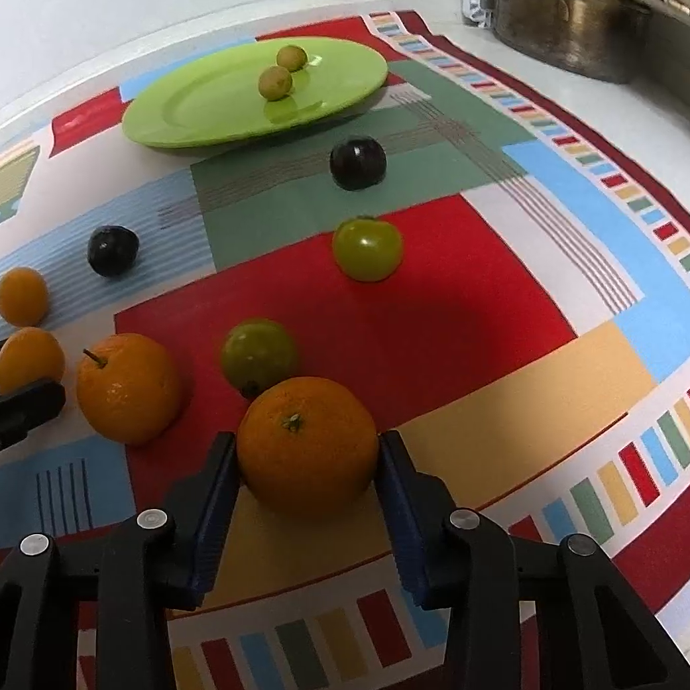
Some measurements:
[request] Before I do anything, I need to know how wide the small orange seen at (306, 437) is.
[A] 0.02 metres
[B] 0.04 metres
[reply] [B] 0.04 metres
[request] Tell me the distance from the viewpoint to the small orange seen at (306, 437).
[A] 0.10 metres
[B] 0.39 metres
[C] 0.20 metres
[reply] [A] 0.10 metres
